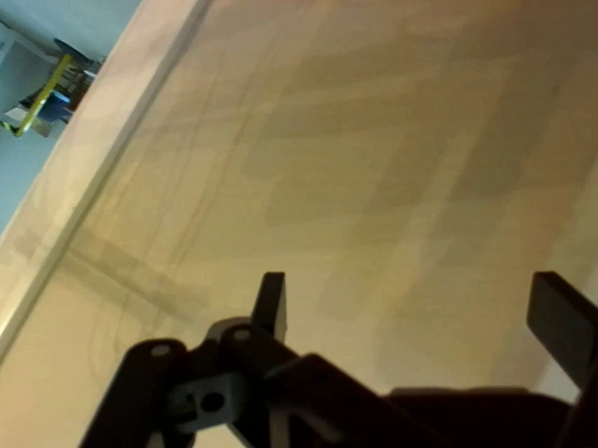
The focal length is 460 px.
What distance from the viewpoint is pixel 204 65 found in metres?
0.693

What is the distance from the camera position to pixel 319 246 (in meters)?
0.606

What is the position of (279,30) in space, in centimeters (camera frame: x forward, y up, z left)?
(68.0, 28.6, 2.8)

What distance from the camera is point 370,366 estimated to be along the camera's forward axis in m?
0.565

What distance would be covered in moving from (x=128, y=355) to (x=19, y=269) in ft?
2.194

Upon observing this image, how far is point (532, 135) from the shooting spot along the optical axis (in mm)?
579

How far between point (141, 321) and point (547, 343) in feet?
1.904

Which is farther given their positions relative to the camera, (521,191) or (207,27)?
(207,27)

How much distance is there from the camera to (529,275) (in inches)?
21.57

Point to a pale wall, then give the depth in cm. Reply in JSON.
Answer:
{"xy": [358, 186], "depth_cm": 61.0}

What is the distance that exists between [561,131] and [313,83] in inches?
13.27

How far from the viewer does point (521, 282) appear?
54.8cm

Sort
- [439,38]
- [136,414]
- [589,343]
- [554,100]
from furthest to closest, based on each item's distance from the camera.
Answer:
[439,38] → [554,100] → [589,343] → [136,414]

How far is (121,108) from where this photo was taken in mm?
693

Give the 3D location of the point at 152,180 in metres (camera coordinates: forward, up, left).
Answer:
(0.670, 0.063, 0.210)

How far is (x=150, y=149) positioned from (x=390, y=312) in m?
0.413

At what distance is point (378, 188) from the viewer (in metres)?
0.605

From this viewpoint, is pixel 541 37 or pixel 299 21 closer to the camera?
pixel 541 37
